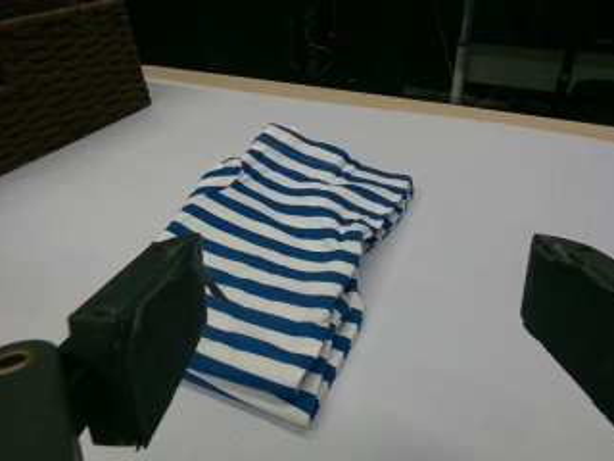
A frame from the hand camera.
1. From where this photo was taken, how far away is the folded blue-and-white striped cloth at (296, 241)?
277 mm
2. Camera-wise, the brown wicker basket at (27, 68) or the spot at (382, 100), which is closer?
The brown wicker basket at (27, 68)
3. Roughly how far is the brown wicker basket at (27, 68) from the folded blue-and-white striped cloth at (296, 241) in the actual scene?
326 mm
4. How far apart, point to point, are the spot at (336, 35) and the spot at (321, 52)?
97 mm
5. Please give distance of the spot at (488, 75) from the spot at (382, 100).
1203 mm
